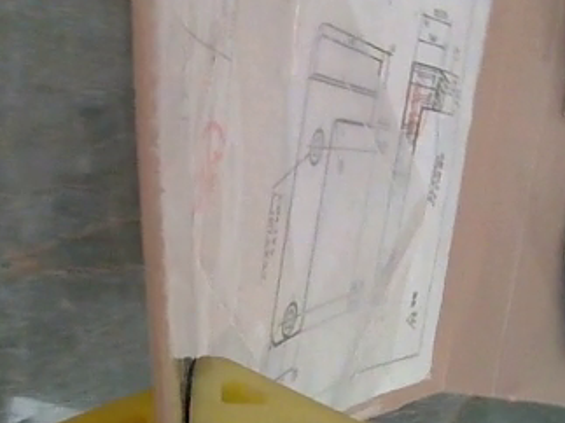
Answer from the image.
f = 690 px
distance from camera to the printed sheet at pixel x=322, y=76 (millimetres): 186
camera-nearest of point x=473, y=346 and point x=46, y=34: point x=46, y=34
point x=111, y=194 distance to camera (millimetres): 234
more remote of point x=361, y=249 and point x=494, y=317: point x=494, y=317
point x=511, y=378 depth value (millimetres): 275
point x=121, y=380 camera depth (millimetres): 244
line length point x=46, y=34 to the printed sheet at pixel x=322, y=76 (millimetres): 101
